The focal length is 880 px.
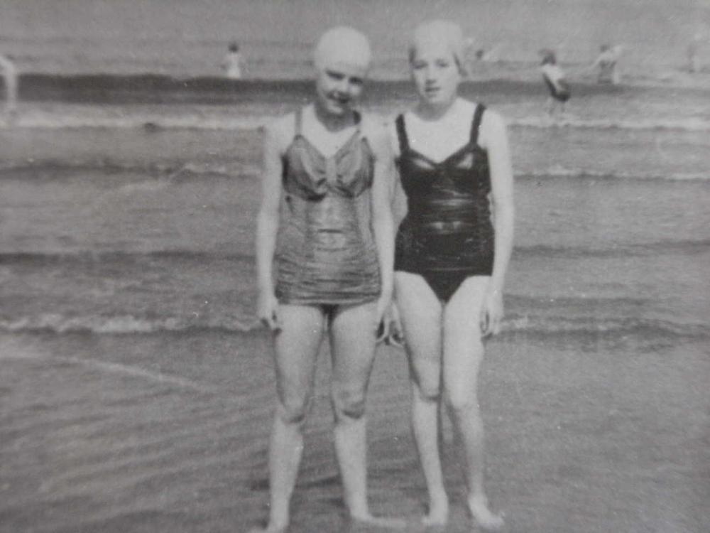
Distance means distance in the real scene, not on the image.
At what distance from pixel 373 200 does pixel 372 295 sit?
217 mm

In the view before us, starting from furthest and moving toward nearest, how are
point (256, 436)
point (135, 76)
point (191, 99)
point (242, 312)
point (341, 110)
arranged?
point (191, 99) → point (135, 76) → point (242, 312) → point (256, 436) → point (341, 110)

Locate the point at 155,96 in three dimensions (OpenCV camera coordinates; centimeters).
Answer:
(-136, -117, 606)

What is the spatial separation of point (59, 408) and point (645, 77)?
3.08 metres

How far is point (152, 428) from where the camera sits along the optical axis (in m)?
2.62

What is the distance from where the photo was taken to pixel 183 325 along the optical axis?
139 inches

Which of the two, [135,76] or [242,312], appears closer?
[242,312]

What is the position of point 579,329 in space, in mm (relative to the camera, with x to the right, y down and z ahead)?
(876, 245, 3445)

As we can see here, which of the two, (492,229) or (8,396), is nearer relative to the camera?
(492,229)

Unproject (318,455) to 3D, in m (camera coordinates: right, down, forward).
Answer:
(-0.10, 0.54, 2.51)

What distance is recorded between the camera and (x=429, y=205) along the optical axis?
204 centimetres

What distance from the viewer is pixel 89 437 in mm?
2521

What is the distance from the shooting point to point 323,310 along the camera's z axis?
2031 mm

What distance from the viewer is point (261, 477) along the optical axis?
2.41 m

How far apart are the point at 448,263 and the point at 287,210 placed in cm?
39

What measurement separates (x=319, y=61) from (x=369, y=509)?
1119 mm

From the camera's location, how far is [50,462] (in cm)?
242

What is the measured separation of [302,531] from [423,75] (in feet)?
3.67

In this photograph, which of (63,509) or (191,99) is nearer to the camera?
(63,509)

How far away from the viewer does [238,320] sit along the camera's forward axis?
12.0 feet

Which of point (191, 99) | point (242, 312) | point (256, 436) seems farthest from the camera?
point (191, 99)

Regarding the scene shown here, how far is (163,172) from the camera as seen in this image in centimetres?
529

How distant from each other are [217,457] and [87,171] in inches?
100.0
